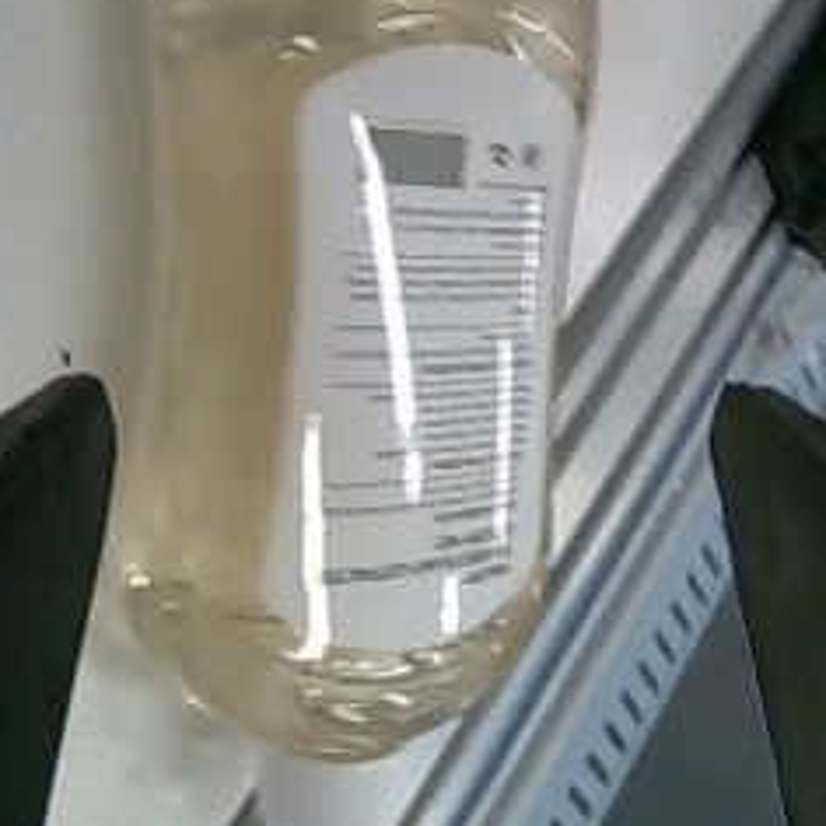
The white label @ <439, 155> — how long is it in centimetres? 11.3
